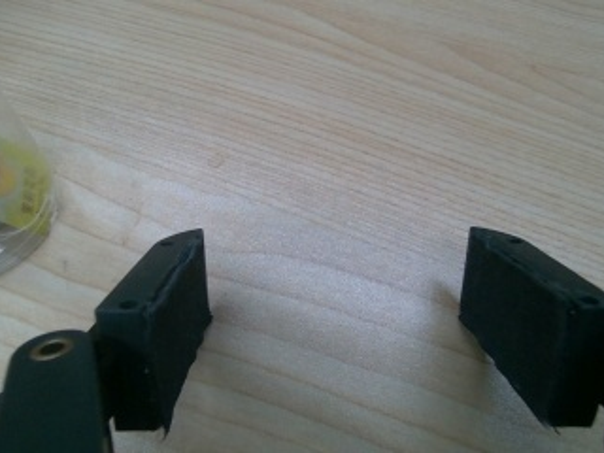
**How far does pixel (287,193) lie from the point of view of this shot in inches? No need to be exact. Say it as you would aloud.**
Five inches.

**What distance separates pixel (336,404) from the camera in inches? No need to be exact. Say it as you would aloud.**
Four inches.

**what depth is pixel (465,168) at
In inches, please. No need to be exact. Say it as you would aloud.**
Five inches.

**Please report the distance between the lens and pixel (518,151). In inches, please. No need to be exact. Say it as you would aloud.**
Five inches.

